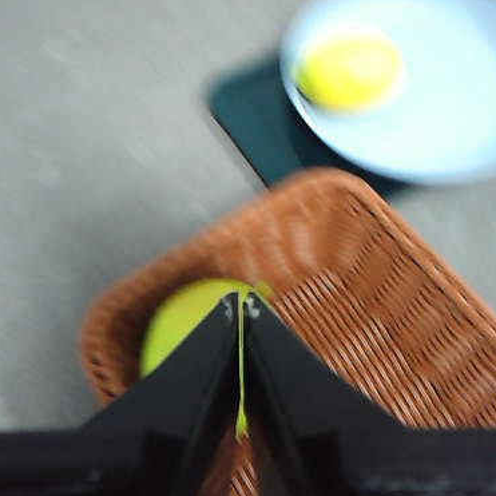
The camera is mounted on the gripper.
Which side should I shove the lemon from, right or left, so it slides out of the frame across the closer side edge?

left

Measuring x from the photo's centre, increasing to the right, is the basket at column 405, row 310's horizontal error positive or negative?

positive

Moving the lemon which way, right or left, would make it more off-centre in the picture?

right

